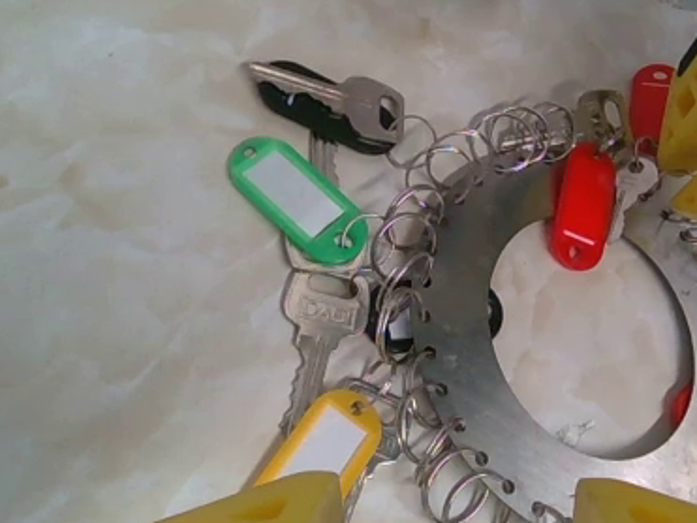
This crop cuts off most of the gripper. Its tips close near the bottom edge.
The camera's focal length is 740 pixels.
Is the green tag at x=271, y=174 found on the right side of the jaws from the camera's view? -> No.
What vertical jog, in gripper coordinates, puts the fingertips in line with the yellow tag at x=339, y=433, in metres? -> Down 0.065 m.
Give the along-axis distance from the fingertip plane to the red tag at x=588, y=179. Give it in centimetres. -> 18.5 cm.
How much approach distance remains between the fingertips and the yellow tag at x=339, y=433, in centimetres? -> 9.1 cm.
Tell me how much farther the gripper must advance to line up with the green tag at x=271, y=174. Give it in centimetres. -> 14.0 cm.
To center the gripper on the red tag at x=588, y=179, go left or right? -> Right.
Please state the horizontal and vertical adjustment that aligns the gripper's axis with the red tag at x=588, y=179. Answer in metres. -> Right 0.047 m, down 0.027 m.
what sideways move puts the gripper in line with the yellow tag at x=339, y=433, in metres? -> Left 0.033 m.
